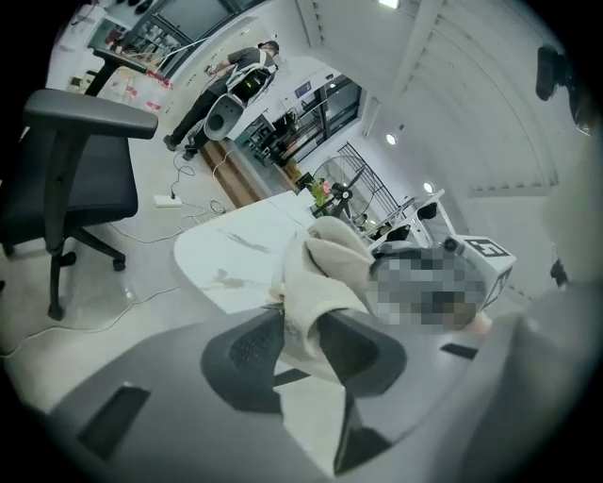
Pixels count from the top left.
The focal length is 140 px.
How far does the camera sit from the point at [387, 151] (m)? Leave out the unit. -> 5.86
The point at [356, 148] — depth (m)? Leave out the unit. -> 6.24
Estimate the distance that separates the point at [307, 193] and the point at [356, 148]. I need it in m. Leave out the unit. -> 7.64
Estimate the distance between the camera and the point at [289, 200]. I need it in m. Leave out the unit. -> 0.50
